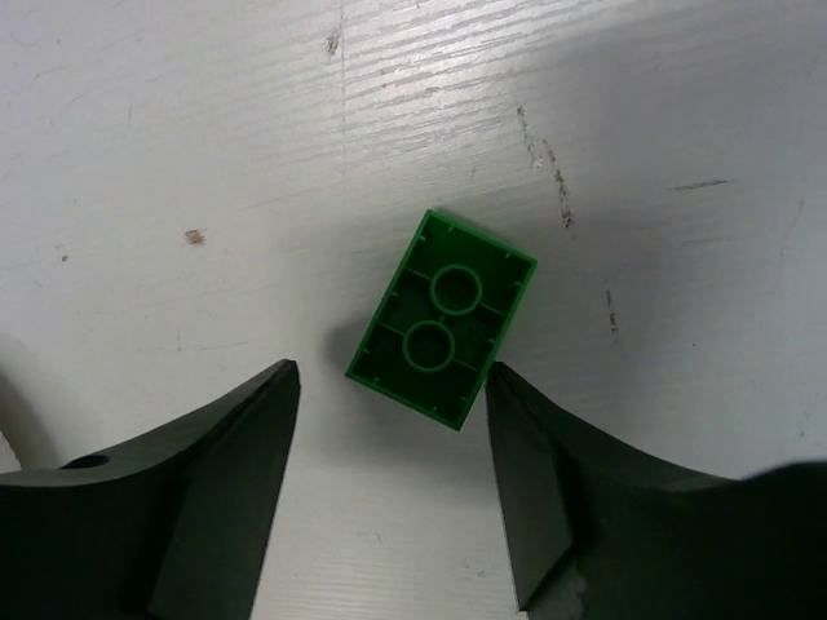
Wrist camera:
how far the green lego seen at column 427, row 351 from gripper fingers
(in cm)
2.3 cm.
